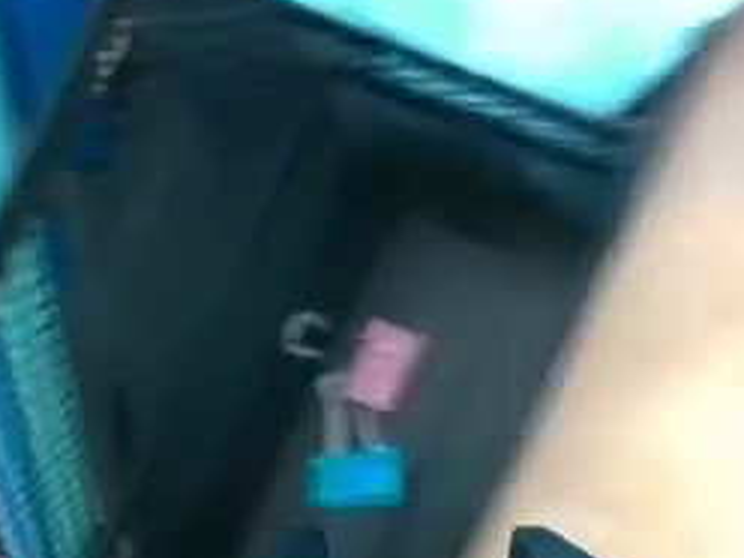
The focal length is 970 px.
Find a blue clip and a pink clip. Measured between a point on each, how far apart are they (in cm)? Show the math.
Blue clip: pixel (361, 484), depth ≈ 17.4 cm
Pink clip: pixel (385, 361), depth ≈ 17.4 cm
Difference across the image ≈ 2.2 cm
Depth difference = 17.4 − 17.4 = 0.0 cm
Distance = √(difference across the image² + depth difference²) = √(2.2² + 0.0²) = 2.2 cm
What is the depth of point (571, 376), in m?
0.176
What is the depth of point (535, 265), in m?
0.175
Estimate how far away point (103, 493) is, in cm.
15.4
